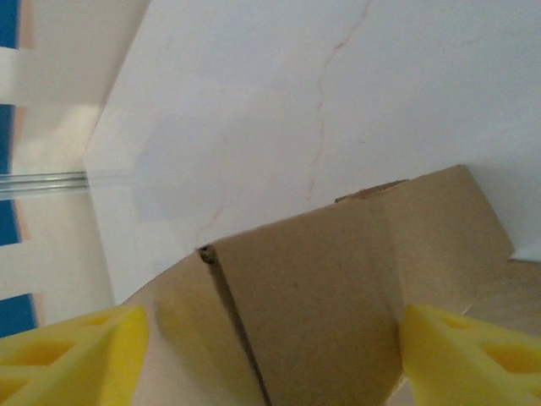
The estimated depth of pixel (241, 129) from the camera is 31 cm.
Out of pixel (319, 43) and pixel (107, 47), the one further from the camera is pixel (107, 47).
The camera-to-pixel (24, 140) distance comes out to 61 cm.
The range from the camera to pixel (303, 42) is 24 cm.
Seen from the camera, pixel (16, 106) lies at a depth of 52 cm.
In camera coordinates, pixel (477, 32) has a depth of 16 cm.
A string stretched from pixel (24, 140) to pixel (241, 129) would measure 52 cm.
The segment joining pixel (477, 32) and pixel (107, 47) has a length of 48 cm.
